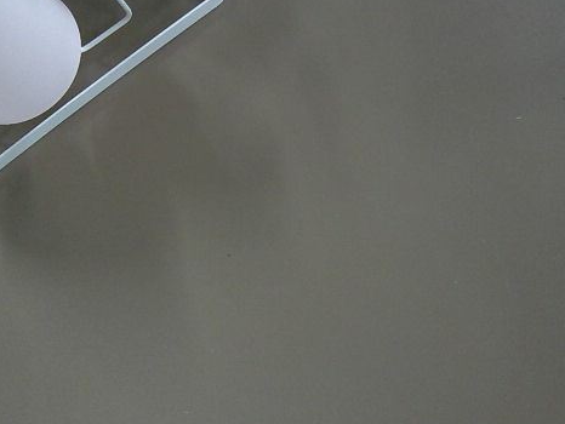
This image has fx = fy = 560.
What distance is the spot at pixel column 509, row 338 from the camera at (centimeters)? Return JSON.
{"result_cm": 34.6}
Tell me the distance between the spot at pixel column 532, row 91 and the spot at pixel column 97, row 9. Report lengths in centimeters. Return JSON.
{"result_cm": 28.8}
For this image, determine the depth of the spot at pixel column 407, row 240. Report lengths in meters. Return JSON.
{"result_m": 0.352}
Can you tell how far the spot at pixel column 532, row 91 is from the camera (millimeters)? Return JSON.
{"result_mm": 356}
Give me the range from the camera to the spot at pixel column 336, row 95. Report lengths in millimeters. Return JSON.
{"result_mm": 360}
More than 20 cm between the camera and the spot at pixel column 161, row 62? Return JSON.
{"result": true}
